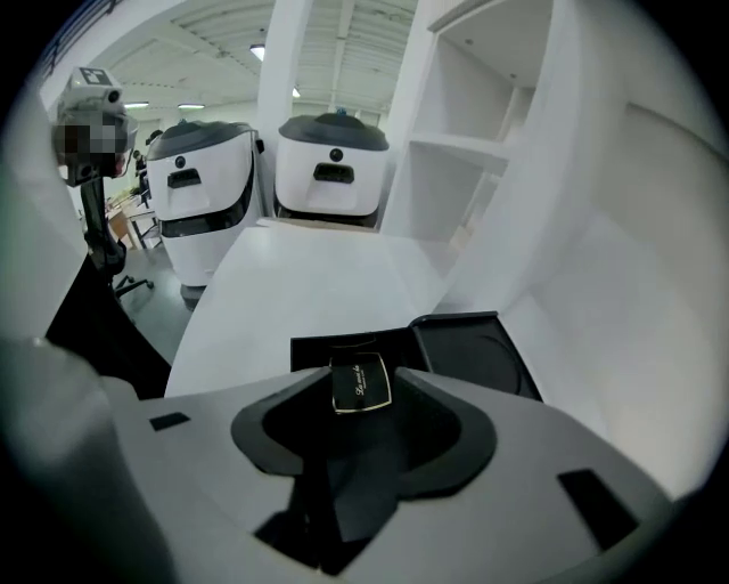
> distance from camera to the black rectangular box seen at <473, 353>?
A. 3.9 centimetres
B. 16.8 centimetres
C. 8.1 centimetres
B.
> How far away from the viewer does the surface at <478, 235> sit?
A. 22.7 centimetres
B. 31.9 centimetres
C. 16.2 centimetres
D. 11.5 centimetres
C.
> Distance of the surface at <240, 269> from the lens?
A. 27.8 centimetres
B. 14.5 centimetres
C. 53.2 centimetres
A.
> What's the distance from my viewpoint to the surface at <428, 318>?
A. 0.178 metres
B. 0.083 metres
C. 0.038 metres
A.
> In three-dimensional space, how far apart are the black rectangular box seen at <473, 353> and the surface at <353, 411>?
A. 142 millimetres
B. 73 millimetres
A.
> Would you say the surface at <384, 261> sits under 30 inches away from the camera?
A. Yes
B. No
A.
